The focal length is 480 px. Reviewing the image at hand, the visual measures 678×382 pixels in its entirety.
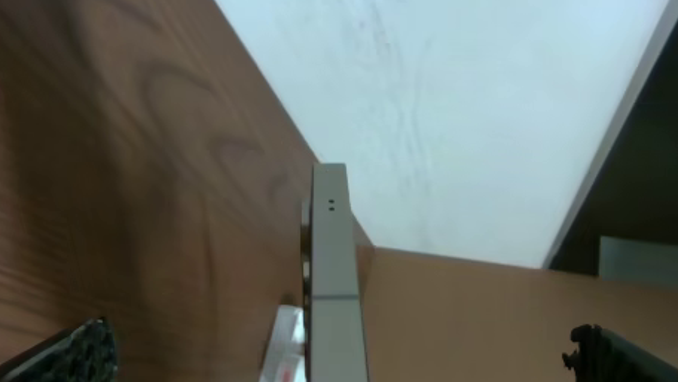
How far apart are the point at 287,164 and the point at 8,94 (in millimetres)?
373

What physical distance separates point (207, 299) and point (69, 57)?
263mm

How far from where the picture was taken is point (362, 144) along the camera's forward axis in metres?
0.64

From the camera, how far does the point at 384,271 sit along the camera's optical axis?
3.539 feet

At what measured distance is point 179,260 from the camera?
426mm

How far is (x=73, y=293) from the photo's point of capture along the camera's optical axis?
320 mm

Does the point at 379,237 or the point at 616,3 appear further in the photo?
the point at 379,237

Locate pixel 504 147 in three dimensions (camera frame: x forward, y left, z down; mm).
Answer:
(558, -194, -51)

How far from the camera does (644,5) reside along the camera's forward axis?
326mm

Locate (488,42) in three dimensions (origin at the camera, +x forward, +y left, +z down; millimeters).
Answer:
(397, -125, -125)

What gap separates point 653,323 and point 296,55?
83.2 cm

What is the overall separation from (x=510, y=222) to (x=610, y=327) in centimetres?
32.9

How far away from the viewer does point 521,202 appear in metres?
0.69

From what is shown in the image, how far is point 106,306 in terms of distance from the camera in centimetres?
35.0

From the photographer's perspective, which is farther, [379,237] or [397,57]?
[379,237]

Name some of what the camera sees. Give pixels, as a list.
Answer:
- phone (333, 329)

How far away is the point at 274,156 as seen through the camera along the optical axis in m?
0.58

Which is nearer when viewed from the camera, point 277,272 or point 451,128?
point 451,128
